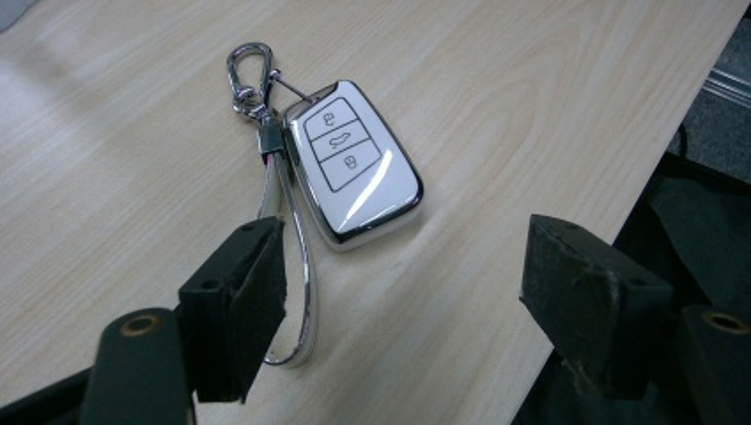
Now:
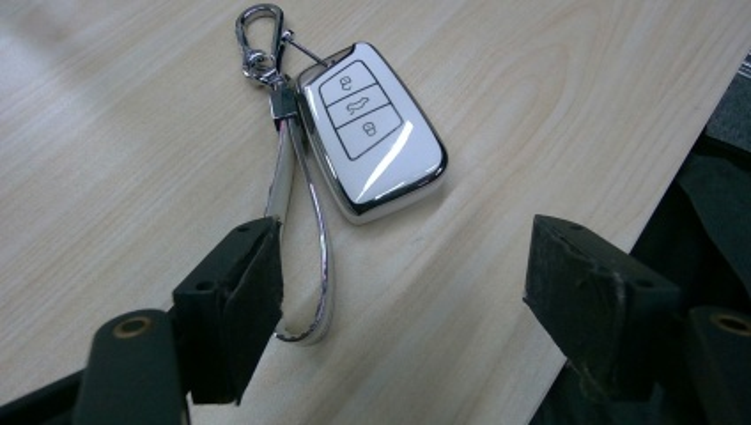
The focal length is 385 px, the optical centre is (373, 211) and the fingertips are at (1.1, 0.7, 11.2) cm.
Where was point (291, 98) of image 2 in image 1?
[278, 134]
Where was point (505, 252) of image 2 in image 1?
[479, 276]
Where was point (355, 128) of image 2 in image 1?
[337, 161]
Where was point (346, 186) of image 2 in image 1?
[328, 217]
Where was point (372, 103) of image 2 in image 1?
[354, 138]
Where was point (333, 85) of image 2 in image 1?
[317, 121]
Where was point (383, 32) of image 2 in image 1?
[365, 69]
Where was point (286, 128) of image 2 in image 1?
[272, 161]
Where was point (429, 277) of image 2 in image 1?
[407, 301]
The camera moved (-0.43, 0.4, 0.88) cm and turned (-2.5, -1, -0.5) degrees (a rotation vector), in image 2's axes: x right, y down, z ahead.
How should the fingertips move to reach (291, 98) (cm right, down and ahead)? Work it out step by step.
Match in image 1: (278, 134)
Lens distortion: small
Without the rotation = (278, 134) rotated by (2.5, 1, 0.5) degrees = (285, 116)
Parallax in y = 116 - 98 = 18 px
Pixels from centre = 116 - 211 = -95 px
Depth = (focal length * move down - pixels from centre * move ahead) / parallax = (385 * 0.4 - (-95) * 0.88) / 18 = (154 - (-83.6)) / 18 = 237.6 / 18 = 13.2 cm
Right of the camera = (x - centre x) * depth / focal length = (291 - 373) * 13.2 / 385 = -2.8 cm
Down from the camera = (y - centre y) * depth / focal length = (98 - 211) * 13.2 / 385 = -3.9 cm
Offset = (right, down, depth) - fingertips = (-2.8, -3.9, 13.2) - (1.1, 0.7, 11.2) = (-3.9, -4.6, 2.0) cm
Is that point where the fingertips would close? no
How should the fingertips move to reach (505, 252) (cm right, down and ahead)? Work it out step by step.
Match in image 1: (479, 276)
Lens distortion: small
Without the rotation = (479, 276) rotated by (2.5, 1, 0.5) degrees = (485, 260)
Parallax in x = 485 - 505 = -20 px
Pixels from centre = 485 - 373 = 112 px
Depth = (focal length * move right - pixels from centre * move ahead) / parallax = (385 * (-0.43) - 112 * 0.88) / (-20) = (-165.55 - 98.56) / (-20) = -264.11 / (-20) = 13.2 cm
Right of the camera = (x - centre x) * depth / focal length = (505 - 373) * 13.2 / 385 = 4.5 cm
Down from the camera = (y - centre y) * depth / focal length = (252 - 211) * 13.2 / 385 = 1.4 cm
Offset = (right, down, depth) - fingertips = (4.5, 1.4, 13.2) - (1.1, 0.7, 11.2) = (3.4, 0.7, 2.0) cm
Is that point where the fingertips would close? no
